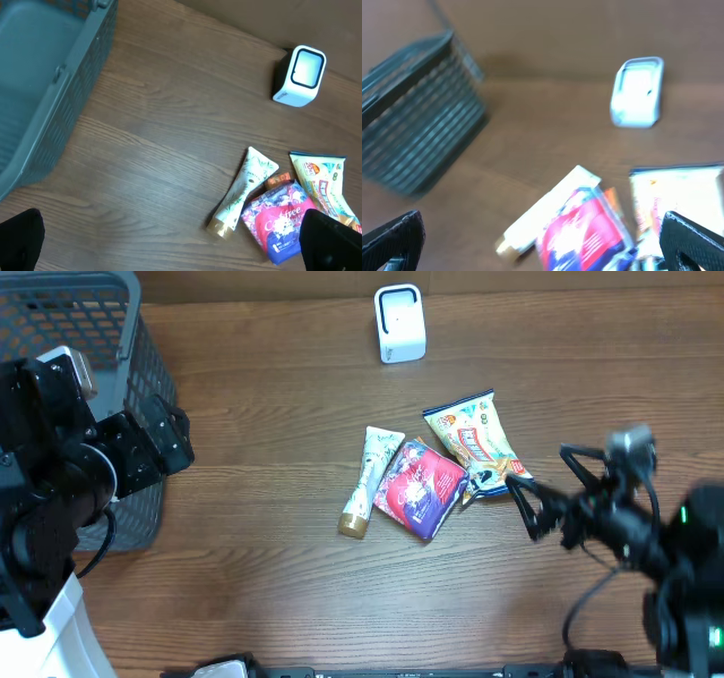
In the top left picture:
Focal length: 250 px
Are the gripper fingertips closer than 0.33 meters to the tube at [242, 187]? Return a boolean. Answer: False
